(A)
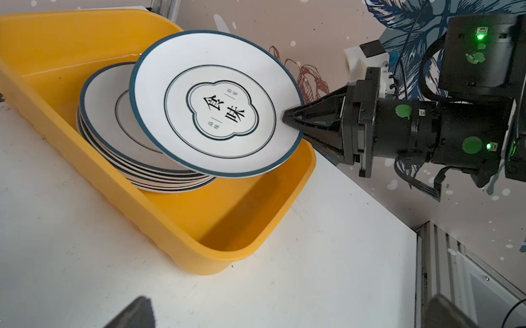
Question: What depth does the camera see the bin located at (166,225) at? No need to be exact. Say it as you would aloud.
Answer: twenty-five centimetres

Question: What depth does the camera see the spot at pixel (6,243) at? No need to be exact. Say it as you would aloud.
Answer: twenty-six centimetres

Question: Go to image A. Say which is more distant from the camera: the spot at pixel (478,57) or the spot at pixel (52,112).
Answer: the spot at pixel (52,112)

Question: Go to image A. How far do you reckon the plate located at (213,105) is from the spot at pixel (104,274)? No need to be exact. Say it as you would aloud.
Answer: eighteen centimetres

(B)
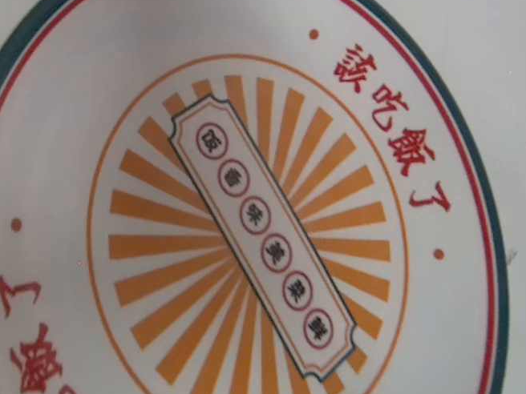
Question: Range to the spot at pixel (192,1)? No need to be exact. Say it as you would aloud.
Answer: seventeen centimetres

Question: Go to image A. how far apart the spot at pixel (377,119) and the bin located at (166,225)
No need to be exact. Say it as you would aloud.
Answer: twenty-one centimetres

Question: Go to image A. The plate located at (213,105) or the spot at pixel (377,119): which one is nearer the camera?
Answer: the spot at pixel (377,119)

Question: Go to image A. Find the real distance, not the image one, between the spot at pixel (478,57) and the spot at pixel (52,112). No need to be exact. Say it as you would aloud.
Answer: thirty-six centimetres

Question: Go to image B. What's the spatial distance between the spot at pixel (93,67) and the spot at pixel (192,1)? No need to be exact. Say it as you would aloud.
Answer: four centimetres

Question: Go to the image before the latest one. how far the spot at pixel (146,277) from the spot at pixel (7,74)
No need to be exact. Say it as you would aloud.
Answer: twenty-one centimetres

